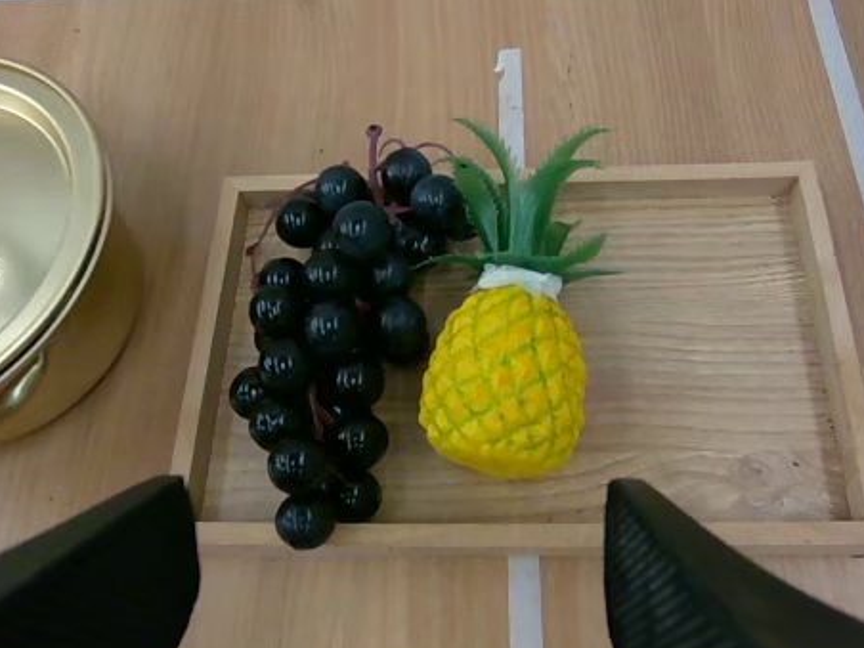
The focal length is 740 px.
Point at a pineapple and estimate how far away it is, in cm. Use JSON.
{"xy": [501, 411], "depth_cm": 23.7}
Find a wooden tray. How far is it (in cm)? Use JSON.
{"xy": [727, 388], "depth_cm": 29.5}
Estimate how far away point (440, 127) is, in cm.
36.9
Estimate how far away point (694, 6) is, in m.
0.39
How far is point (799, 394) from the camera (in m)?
0.29
